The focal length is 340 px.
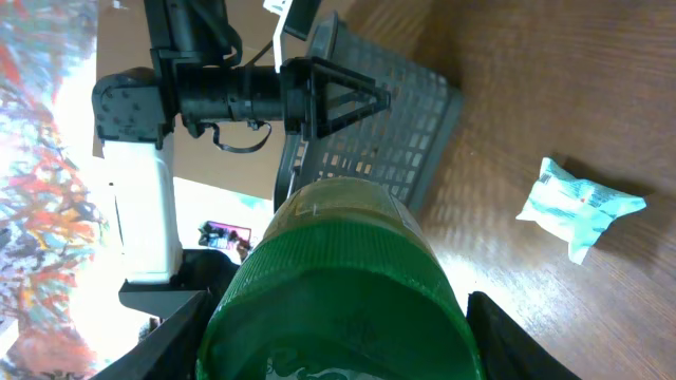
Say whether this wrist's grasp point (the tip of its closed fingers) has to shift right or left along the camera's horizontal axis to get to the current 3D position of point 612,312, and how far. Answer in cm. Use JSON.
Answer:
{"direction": "right", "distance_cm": 27.2}

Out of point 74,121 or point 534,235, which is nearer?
point 534,235

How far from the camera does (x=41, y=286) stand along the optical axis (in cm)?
273.0

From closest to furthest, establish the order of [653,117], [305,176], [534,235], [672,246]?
[672,246] < [653,117] < [534,235] < [305,176]

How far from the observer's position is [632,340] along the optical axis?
313mm

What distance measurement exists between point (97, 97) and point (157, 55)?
68 millimetres

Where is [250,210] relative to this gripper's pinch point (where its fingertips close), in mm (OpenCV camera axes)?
(-520, 101, 2027)

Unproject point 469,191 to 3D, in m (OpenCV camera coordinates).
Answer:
(0.229, 0.005, 0.582)

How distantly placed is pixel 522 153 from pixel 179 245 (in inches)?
19.04

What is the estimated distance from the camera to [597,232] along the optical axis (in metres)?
0.330

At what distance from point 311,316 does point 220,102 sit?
311 mm

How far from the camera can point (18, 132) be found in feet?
6.499

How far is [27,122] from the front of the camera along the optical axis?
1.948m

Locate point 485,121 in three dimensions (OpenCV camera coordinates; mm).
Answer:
(254, -113, 576)

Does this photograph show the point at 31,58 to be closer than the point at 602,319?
No

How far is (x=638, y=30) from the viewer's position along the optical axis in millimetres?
365

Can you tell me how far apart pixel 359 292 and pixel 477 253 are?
1.693 feet

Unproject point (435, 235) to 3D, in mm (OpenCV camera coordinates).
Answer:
(191, 90, 649)

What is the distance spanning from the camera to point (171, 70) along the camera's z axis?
13.09 inches

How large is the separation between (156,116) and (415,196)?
20.38 inches

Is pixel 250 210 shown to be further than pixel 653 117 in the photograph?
Yes

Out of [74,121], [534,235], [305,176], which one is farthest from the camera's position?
[74,121]

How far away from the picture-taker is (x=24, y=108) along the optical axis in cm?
190.1

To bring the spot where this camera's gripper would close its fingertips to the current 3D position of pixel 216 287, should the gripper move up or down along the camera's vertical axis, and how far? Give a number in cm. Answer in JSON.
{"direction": "down", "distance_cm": 9.0}

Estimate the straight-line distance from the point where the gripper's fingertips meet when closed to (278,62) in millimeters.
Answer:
290

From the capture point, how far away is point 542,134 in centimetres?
45.8

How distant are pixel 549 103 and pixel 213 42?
1.397 ft
